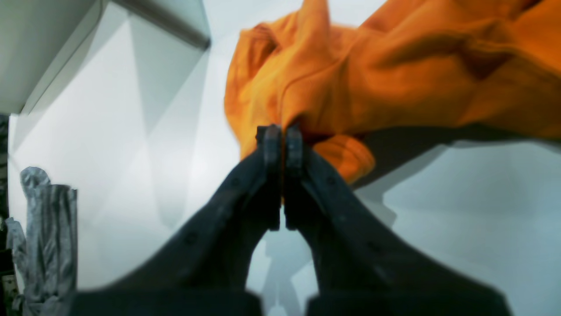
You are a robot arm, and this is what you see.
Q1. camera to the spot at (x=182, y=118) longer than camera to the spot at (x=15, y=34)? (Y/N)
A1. N

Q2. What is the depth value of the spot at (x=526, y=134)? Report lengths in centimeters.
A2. 14.8 centimeters

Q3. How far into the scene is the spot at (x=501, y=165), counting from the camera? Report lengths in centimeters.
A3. 15.4 centimeters

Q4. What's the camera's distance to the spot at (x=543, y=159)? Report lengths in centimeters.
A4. 14.4 centimeters

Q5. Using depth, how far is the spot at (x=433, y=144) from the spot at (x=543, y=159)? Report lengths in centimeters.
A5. 6.0 centimeters

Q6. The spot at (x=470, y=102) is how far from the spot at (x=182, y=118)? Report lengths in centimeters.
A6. 29.4 centimeters

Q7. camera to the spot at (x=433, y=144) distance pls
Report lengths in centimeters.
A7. 17.4 centimeters

